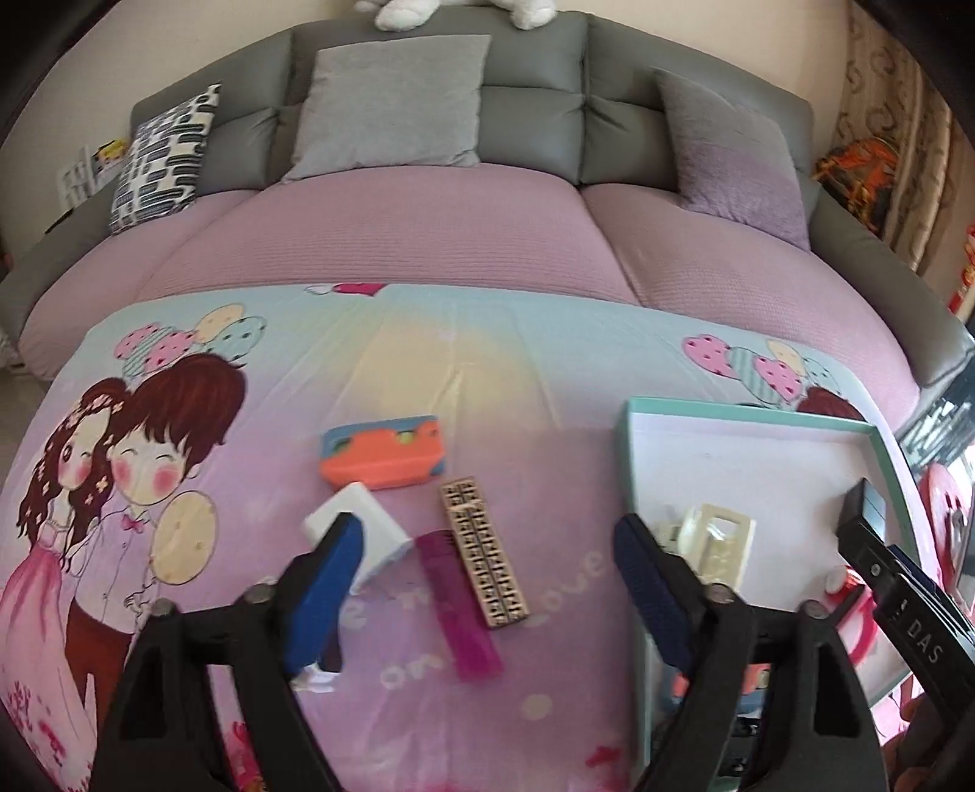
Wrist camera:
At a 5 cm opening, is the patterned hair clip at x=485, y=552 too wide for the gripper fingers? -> no
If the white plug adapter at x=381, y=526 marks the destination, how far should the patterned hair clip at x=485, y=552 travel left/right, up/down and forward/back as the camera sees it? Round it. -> left 5 cm / up 1 cm / back 0 cm
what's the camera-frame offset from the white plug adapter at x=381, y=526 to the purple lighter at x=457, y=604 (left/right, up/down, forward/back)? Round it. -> right 4 cm / down 4 cm / back 1 cm
